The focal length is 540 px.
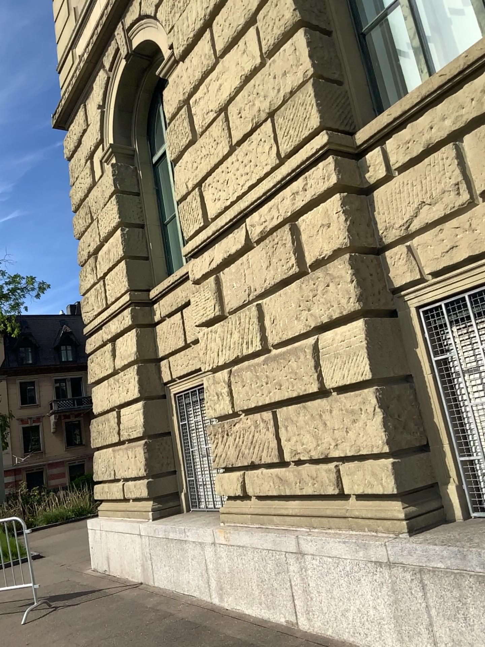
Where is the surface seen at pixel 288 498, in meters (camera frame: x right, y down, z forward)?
(0.39, 1.53, 4.55)

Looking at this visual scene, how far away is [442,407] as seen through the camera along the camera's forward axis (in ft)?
12.8

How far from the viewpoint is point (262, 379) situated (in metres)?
4.83

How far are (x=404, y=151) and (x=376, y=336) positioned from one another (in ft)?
4.56

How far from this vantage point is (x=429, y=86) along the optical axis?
3.82 meters

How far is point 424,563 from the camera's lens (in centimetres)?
336

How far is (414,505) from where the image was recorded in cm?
365

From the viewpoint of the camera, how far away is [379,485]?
3.79 m

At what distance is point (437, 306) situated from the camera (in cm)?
388

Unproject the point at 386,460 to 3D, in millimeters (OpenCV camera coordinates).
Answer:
(1019, 1007, 3785)

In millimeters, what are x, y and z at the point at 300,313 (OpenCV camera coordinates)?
(491, -26, 4465)

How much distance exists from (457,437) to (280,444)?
1460mm

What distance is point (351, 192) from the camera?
429 centimetres

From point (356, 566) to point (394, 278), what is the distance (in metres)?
2.10

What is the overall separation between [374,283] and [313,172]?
1156 mm

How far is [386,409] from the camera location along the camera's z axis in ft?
12.7

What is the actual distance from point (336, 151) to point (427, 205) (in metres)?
0.93
